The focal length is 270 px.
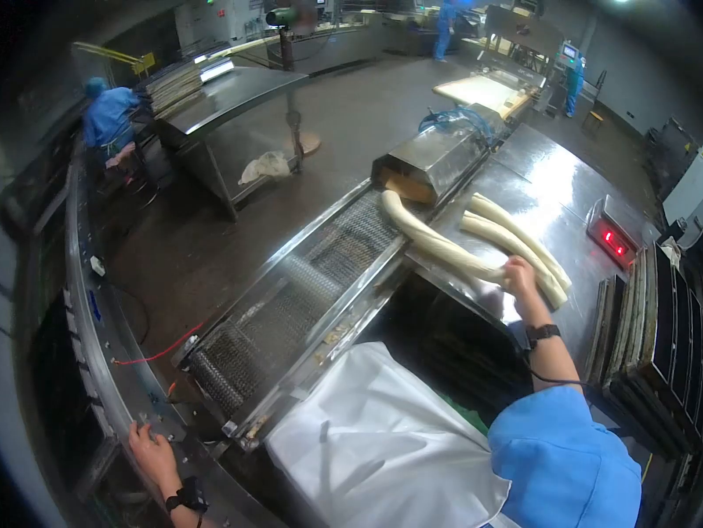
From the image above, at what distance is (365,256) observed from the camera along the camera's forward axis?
63.7 centimetres

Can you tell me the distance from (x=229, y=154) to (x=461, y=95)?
167.0 centimetres

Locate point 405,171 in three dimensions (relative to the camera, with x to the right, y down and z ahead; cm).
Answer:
(14.3, -25.1, 69.2)

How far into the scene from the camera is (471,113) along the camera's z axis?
2.850 feet

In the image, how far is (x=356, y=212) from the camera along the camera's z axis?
73.2cm

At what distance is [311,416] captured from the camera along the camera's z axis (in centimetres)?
60.0

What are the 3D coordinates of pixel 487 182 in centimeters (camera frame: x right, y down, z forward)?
(44.9, -27.8, 79.3)

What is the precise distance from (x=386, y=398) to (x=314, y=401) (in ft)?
0.679

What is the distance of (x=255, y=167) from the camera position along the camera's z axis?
1735 millimetres

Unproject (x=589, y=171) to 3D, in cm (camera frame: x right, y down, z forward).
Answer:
(124.3, -51.7, 95.5)

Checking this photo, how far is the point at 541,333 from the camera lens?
0.358m

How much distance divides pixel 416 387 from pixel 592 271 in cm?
68.1

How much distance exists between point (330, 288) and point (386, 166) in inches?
14.81

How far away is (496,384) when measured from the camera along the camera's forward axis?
1.959 ft

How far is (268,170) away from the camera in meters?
1.723

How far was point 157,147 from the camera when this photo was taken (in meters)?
1.802

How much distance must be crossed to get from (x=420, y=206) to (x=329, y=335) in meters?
0.422

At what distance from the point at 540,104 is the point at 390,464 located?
3011 millimetres
